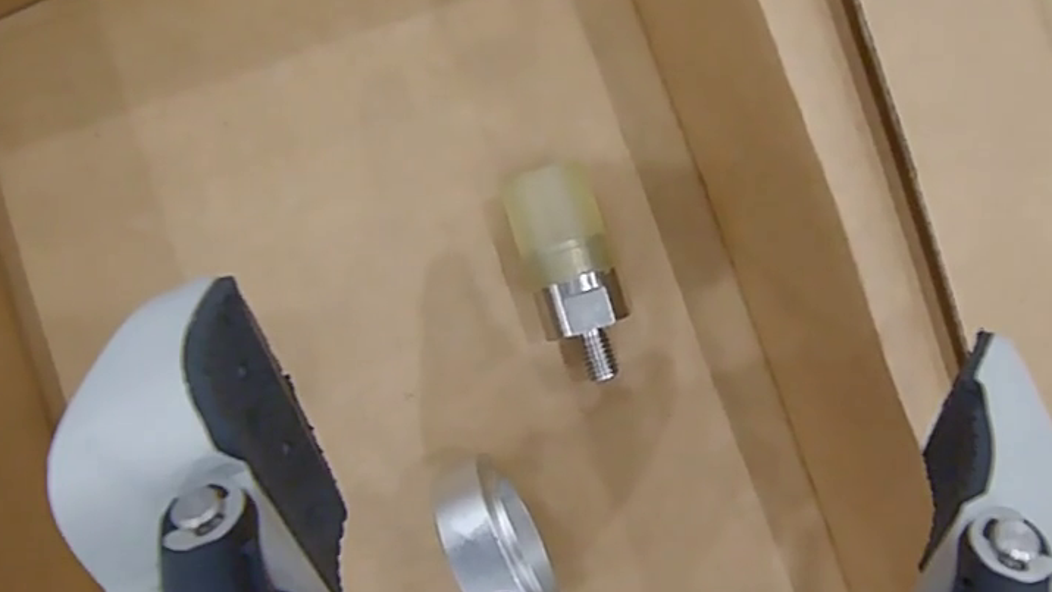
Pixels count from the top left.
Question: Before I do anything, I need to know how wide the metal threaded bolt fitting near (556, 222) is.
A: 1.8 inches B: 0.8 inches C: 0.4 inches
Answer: B: 0.8 inches

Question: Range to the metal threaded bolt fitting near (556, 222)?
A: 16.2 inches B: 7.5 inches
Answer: B: 7.5 inches

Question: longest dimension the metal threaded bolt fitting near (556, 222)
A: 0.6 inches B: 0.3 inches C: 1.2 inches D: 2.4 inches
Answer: D: 2.4 inches

